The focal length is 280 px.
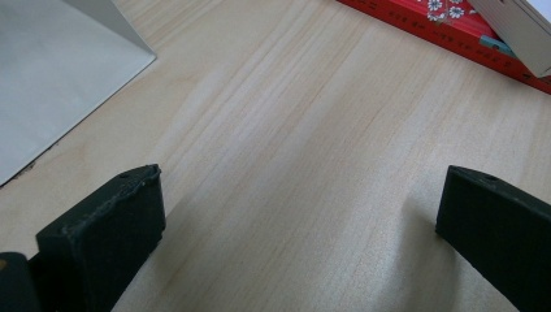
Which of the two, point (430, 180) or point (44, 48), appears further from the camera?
point (44, 48)

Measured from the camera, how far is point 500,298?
3.37 inches

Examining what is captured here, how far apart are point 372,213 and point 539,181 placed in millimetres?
65

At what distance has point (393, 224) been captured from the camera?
96mm

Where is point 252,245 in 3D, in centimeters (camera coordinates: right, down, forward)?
(-0.8, 2.9, 9.4)

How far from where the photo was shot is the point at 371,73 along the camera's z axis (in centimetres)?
12.7

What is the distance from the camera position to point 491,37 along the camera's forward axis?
12.3cm

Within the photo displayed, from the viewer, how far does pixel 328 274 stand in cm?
8.9

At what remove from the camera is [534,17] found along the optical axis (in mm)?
110

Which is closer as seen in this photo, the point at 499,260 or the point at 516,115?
the point at 499,260

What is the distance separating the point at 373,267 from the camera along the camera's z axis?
0.090 metres

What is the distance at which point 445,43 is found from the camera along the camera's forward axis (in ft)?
0.434

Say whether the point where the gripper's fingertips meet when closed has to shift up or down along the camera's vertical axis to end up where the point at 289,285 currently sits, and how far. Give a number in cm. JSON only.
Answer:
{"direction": "down", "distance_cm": 3.3}

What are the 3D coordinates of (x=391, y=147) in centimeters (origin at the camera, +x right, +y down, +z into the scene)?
(4.5, -0.3, 11.0)

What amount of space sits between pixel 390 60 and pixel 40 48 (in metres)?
0.164

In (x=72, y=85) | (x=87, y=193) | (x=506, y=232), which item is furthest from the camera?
(x=72, y=85)

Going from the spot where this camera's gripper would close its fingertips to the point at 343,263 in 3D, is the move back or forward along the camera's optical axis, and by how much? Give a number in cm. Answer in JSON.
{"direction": "back", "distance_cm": 2.3}

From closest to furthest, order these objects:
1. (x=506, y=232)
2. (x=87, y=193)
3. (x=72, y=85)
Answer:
(x=506, y=232)
(x=87, y=193)
(x=72, y=85)

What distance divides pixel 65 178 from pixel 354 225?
0.106m

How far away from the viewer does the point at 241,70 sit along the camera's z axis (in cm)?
12.8

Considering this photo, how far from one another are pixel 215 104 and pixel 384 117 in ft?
0.231

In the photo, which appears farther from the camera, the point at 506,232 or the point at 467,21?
the point at 467,21

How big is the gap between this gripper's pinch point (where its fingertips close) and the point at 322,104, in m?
0.031

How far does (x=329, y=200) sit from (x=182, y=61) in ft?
0.298

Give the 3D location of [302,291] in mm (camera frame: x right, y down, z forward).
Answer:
(8, 42, 87)

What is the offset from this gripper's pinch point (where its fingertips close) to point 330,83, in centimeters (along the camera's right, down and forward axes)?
(1.5, -3.9, 1.1)

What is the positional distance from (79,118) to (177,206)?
58 mm
